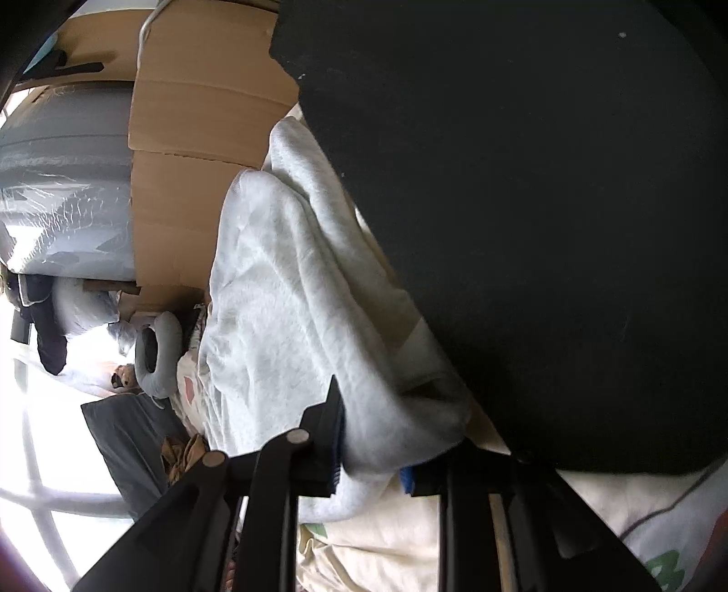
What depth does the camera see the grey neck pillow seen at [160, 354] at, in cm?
about 64.6 cm
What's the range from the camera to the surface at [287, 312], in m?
about 0.203 m
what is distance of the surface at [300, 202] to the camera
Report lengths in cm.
about 15.9 cm
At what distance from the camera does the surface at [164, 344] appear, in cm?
about 65.3 cm
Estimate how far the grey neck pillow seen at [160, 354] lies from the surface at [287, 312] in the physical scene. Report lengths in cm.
about 71.2 cm
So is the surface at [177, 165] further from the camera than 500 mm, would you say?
no
